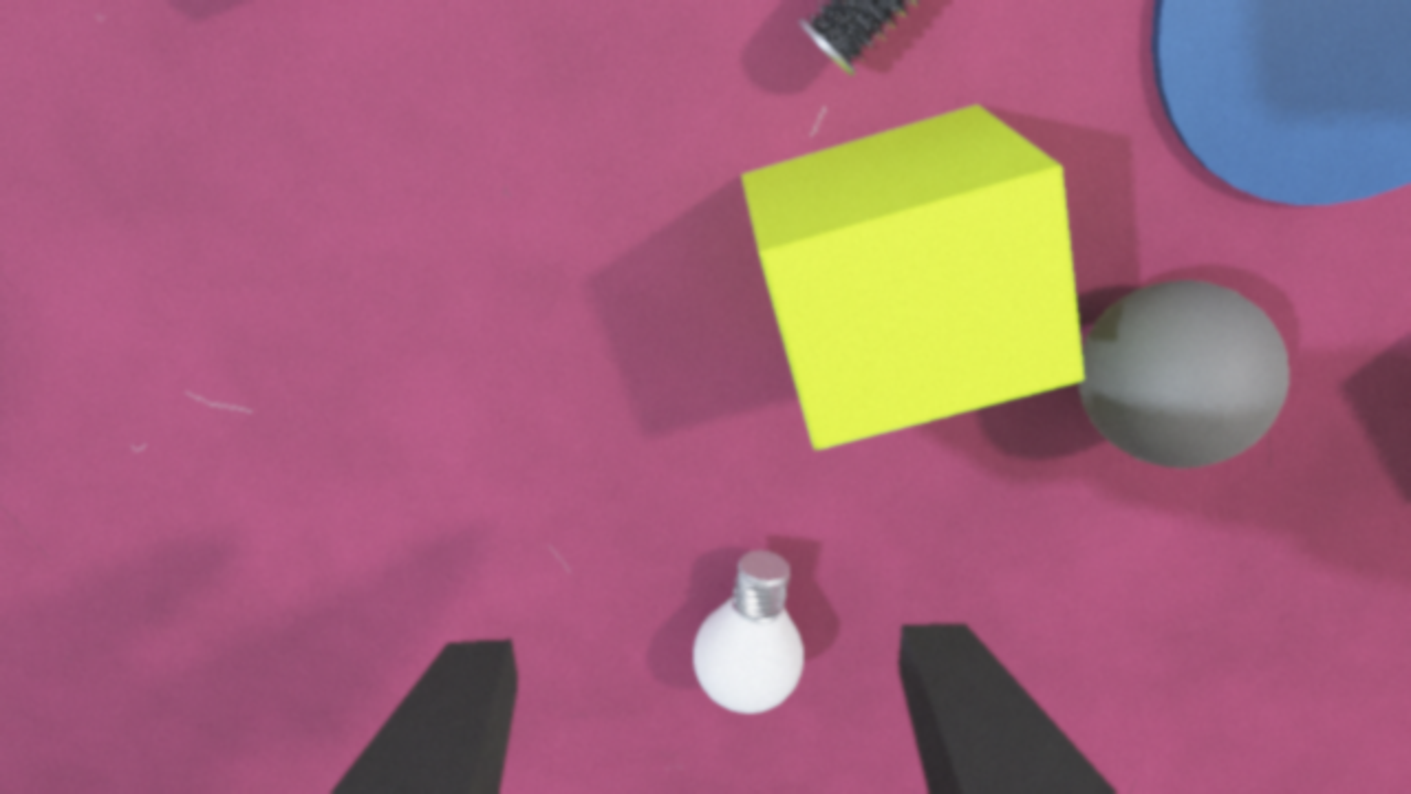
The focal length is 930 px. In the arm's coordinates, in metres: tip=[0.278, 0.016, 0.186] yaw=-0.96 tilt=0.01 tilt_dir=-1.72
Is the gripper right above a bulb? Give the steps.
Bulb: at (750, 640)
Spot straight below the gripper: (692, 306)
Error right in the image ~ 0.012 m
Error up in the image ~ -0.085 m
Image right, in the arm's axes = (cos(yaw), sin(yaw)) = (cos(-0.96), sin(-0.96)) = (0.574, -0.819)
Image up, in the arm's axes = (-sin(yaw), cos(yaw)) = (0.819, 0.574)
Move = error right * image right + error up * image up = 0.012 * (0.574, -0.819) + (-0.085) * (0.819, 0.574) = (-0.063, -0.059) m
Target = tip + move = (0.278, 0.016) + (-0.063, -0.059) = (0.215, -0.043) m
Length of the move = sqrt((-0.063)**2 + (-0.059)**2) = 0.086 m
Lined up (within 0.02 m)? 0.086 >= 0.02, so no
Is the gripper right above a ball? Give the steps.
Ball: at (1182, 373)
Spot straight below the gripper: (692, 306)
Error right in the image ~ 0.102 m
Error up in the image ~ -0.003 m
Image right, in the arm's axes = (cos(yaw), sin(yaw)) = (cos(-0.96), sin(-0.96)) = (0.574, -0.819)
Image up, in the arm's axes = (-sin(yaw), cos(yaw)) = (0.819, 0.574)
Move = error right * image right + error up * image up = 0.102 * (0.574, -0.819) + (-0.003) * (0.819, 0.574) = (0.056, -0.085) m
Target = tip + move = (0.278, 0.016) + (0.056, -0.085) = (0.334, -0.069) m
Length of the move = sqrt(0.056**2 + (-0.085)**2) = 0.102 m
Lined up (within 0.02 m)? 0.102 >= 0.02, so no
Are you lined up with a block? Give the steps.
Block: at (918, 274)
Spot straight below the gripper: (692, 306)
Error right in the image ~ 0.041 m
Error up in the image ~ 0.027 m
Image right, in the arm's axes = (cos(yaw), sin(yaw)) = (cos(-0.96), sin(-0.96)) = (0.574, -0.819)
Image up, in the arm's axes = (-sin(yaw), cos(yaw)) = (0.819, 0.574)
Move = error right * image right + error up * image up = 0.041 * (0.574, -0.819) + 0.027 * (0.819, 0.574) = (0.046, -0.018) m
Target = tip + move = (0.278, 0.016) + (0.046, -0.018) = (0.324, -0.002) m
Length of the move = sqrt(0.046**2 + (-0.018)**2) = 0.049 m
Lined up (within 0.02 m)? 0.049 >= 0.02, so no
